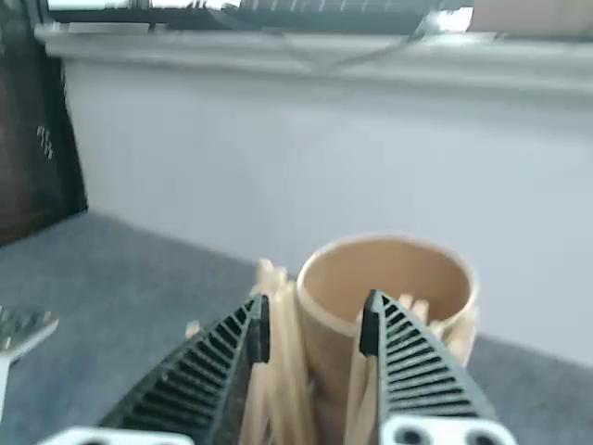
How far off is pixel 470,82 from whoever took this picture? Answer: about 361 mm
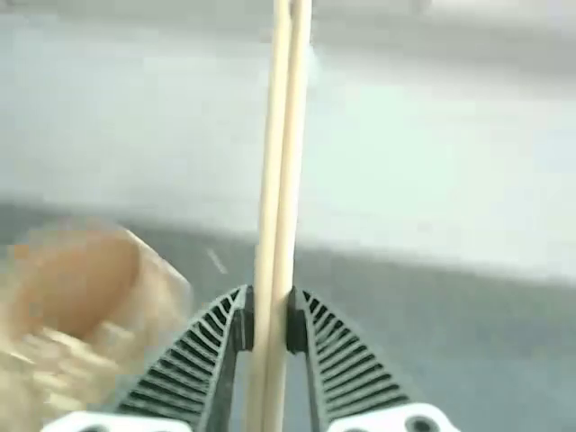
How far off is pixel 351,117 from whoever took this picture? Answer: about 425 mm
